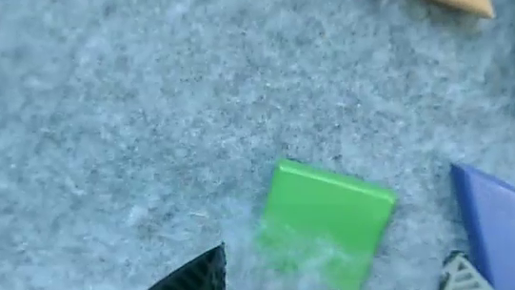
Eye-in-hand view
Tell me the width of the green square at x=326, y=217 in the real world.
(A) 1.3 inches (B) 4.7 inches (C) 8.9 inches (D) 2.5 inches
(A)

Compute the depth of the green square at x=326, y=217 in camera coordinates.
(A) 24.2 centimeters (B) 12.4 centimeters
(B)

